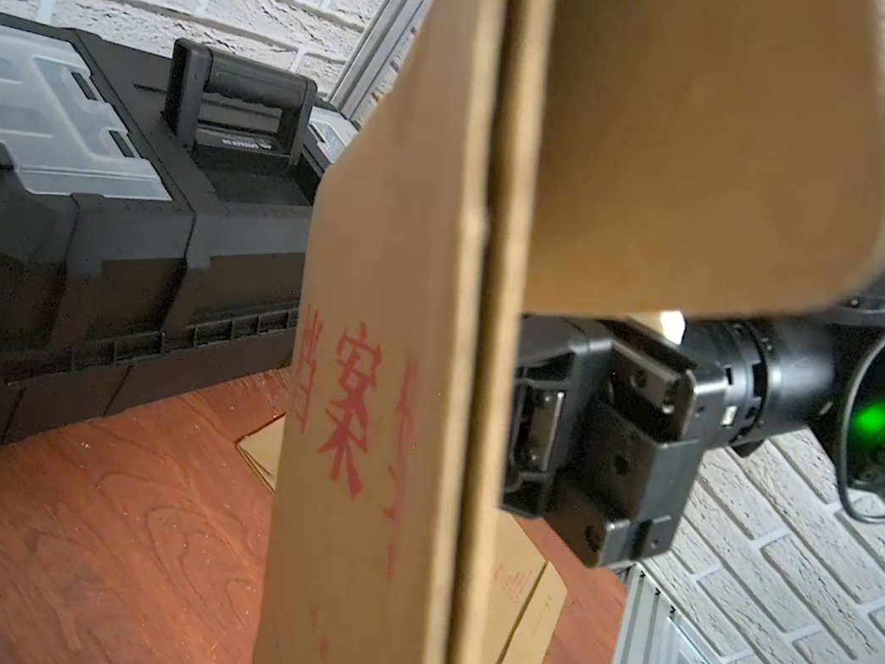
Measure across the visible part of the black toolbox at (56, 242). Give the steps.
True size ~ 25.3 cm
Edges: (17, 439), (97, 36)
Size in the image = sqrt((97 - 17)**2 + (439 - 36)**2) = 411 px
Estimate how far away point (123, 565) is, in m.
0.376
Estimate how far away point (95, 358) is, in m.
0.339
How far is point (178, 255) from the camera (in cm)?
33.0
